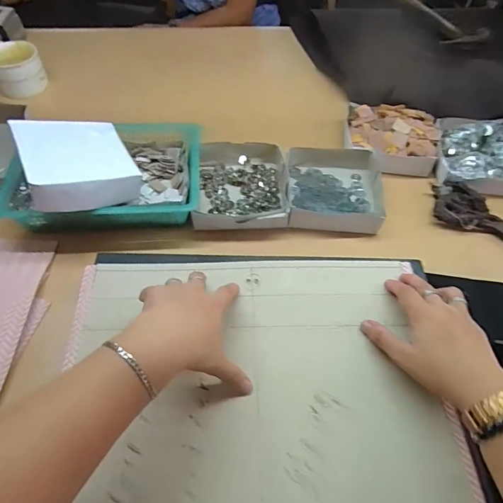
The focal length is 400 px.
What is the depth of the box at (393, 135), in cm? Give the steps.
Opposite edges: (345, 136), (441, 136)
Physical span ≈ 15.1 cm
Span in pixels = 441 - 345 = 96 px
Distance = focal length * physical span / span in pixels = 400 * 15.1 / 96 = 62.9 cm
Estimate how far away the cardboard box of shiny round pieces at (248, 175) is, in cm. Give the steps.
Opposite edges: (191, 213), (288, 213)
Physical span ≈ 14.1 cm
Span in pixels = 288 - 191 = 97 px
Distance = focal length * physical span / span in pixels = 400 * 14.1 / 97 = 58.1 cm
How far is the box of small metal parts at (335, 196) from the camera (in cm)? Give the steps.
Opposite edges: (287, 192), (383, 192)
Physical span ≈ 14.2 cm
Span in pixels = 383 - 287 = 96 px
Distance = focal length * physical span / span in pixels = 400 * 14.2 / 96 = 59.2 cm
